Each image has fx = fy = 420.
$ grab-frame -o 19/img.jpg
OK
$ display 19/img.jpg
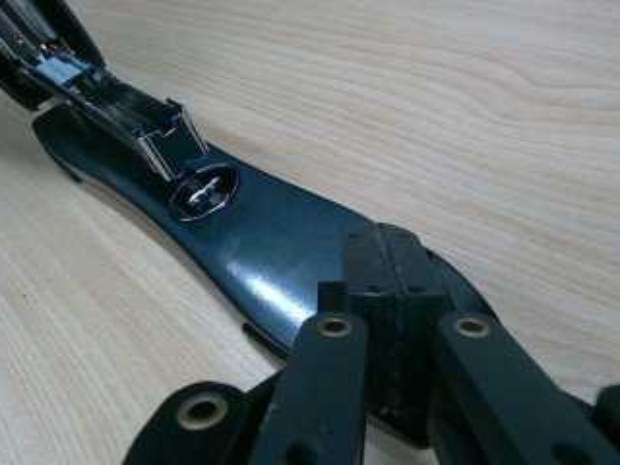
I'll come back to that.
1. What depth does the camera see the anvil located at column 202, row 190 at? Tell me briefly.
Roughly 156 mm.
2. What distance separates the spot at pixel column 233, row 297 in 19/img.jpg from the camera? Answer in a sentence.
I'd estimate 121 mm.
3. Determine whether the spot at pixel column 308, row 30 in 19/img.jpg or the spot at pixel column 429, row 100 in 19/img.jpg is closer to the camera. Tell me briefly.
Going with the spot at pixel column 429, row 100 in 19/img.jpg.
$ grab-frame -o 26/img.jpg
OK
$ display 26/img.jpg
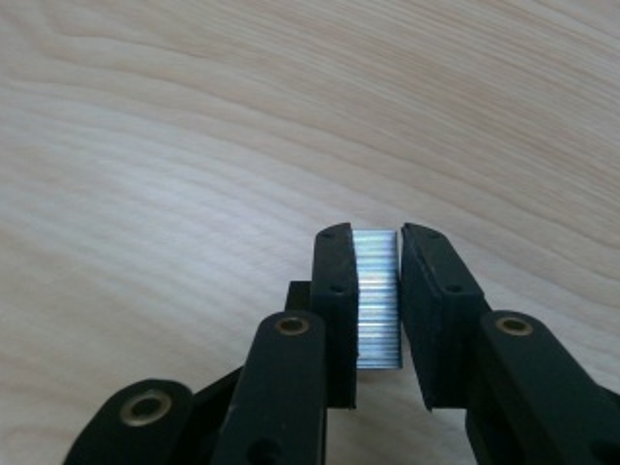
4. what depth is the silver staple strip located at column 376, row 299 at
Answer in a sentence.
That's 98 mm.
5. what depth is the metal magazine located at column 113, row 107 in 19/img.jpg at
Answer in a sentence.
It's about 166 mm away.
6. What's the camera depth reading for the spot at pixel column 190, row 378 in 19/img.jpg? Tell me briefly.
Close to 129 mm.
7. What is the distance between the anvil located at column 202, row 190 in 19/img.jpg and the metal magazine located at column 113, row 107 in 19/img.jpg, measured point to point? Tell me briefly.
50 mm
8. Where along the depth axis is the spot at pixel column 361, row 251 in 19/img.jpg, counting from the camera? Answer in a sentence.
It's 85 mm away.
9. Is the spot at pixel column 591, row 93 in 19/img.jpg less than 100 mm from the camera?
No
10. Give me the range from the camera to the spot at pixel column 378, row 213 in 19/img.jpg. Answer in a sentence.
Its depth is about 150 mm.
